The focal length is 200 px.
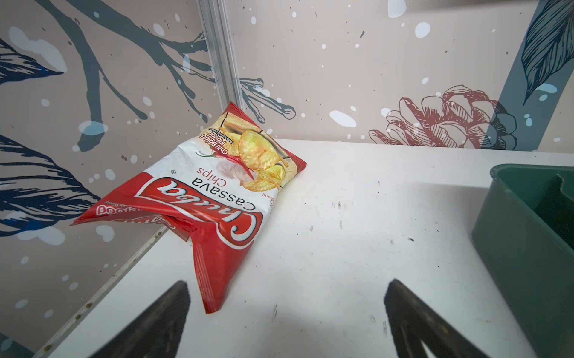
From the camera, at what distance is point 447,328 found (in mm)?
64

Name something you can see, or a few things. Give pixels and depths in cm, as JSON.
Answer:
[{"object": "chips bag", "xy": [223, 185], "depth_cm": 26.6}]

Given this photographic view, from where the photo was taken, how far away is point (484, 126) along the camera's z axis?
400 mm

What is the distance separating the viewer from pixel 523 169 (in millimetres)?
204

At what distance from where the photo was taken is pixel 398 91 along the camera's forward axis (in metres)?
0.415

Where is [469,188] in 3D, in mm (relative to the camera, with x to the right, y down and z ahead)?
(284, 20, 312)

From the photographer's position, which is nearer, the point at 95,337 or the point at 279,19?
the point at 95,337

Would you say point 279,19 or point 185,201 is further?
point 279,19

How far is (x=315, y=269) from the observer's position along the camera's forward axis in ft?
0.740

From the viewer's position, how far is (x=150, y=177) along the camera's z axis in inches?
8.74

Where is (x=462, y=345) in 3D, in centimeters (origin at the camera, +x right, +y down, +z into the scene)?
(5.2, 4.7, 5.9)

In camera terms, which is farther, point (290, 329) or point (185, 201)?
point (185, 201)

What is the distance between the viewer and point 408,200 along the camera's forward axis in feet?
0.986

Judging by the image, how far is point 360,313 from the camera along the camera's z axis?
0.186 metres

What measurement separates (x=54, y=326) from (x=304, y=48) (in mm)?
553

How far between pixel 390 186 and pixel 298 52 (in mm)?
318

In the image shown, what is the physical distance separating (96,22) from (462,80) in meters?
0.585

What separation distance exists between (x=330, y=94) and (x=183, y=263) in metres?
0.410
